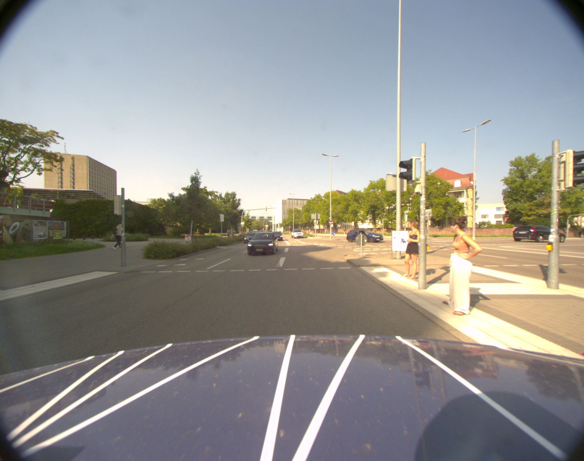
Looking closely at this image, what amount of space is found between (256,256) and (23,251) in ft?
41.7

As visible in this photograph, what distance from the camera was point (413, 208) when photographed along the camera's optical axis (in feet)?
195

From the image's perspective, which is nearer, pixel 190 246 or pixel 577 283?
pixel 577 283

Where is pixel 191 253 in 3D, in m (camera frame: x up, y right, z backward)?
(-1.38, -6.73, -13.63)

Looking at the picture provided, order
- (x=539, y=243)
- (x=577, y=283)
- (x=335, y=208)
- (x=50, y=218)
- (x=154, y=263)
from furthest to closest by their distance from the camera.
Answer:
(x=335, y=208) > (x=539, y=243) > (x=50, y=218) > (x=154, y=263) > (x=577, y=283)

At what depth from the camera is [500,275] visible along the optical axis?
22.7ft

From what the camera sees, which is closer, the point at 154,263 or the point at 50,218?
the point at 154,263

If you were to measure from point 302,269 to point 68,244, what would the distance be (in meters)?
18.1

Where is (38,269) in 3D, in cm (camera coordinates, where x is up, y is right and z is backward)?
(-154, -1069, -861)

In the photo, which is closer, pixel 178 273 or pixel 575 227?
pixel 178 273

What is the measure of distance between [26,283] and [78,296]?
9.81ft

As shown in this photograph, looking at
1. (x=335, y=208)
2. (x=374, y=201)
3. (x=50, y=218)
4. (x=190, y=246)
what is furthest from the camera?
(x=335, y=208)

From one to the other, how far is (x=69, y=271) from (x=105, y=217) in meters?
29.2

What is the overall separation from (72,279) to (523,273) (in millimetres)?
15798

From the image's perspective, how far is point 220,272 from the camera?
8472 mm

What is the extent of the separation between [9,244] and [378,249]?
948 inches

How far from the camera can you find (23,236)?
13.3 metres

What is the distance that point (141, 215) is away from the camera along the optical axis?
33959mm

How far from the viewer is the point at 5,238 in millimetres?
12364

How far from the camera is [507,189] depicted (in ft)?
205

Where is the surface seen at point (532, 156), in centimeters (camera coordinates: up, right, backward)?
(2081, 6563, -5622)

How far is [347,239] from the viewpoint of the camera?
2332 cm

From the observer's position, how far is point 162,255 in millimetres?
11379
